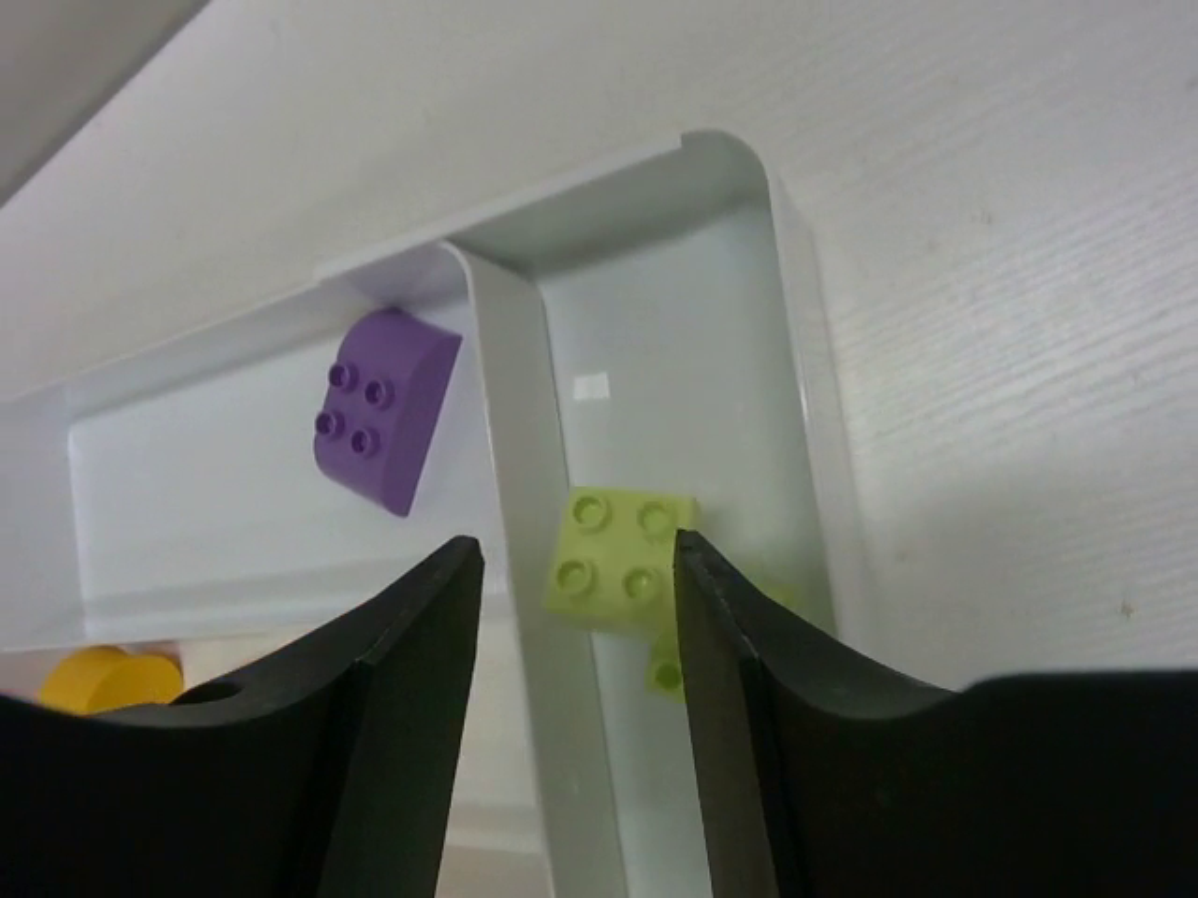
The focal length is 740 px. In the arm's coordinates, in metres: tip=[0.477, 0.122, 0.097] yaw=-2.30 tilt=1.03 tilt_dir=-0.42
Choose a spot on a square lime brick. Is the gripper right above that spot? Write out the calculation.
Square lime brick: pixel (613, 562)
Where the gripper would land: (648, 543)
Gap right in the picture ≈ -0.009 m
Gap up in the picture ≈ -0.004 m
Picture right, in the arm's axes = (cos(yaw), sin(yaw)) = (cos(-2.30), sin(-2.30)) = (-0.666, -0.746)
Picture up, in the arm's axes = (-sin(yaw), cos(yaw)) = (0.746, -0.666)
Move = gap right × picture right + gap up × picture up = -0.009 × (-0.666, -0.746) + (-0.004) × (0.746, -0.666) = (0.003, 0.009) m
Target = tip + move = (0.477, 0.122) + (0.003, 0.009) = (0.480, 0.131) m
Length of the move = √(0.003² + 0.009²) = 0.009 m
Lined up (within 0.02 m)? 0.009 < 0.02, so yes
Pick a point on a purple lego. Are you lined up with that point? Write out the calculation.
Purple lego: pixel (388, 375)
Where the gripper would land: (648, 543)
Gap right in the picture ≈ -0.087 m
Gap up in the picture ≈ 0.051 m
Picture right, in the arm's axes = (cos(yaw), sin(yaw)) = (cos(-2.30), sin(-2.30)) = (-0.666, -0.746)
Picture up, in the arm's axes = (-sin(yaw), cos(yaw)) = (0.746, -0.666)
Move = gap right × picture right + gap up × picture up = -0.087 × (-0.666, -0.746) + 0.051 × (0.746, -0.666) = (0.096, 0.031) m
Target = tip + move = (0.477, 0.122) + (0.096, 0.031) = (0.573, 0.153) m
Length of the move = √(0.096² + 0.031²) = 0.101 m
Lined up (within 0.02 m)? 0.101 ≥ 0.02, so no
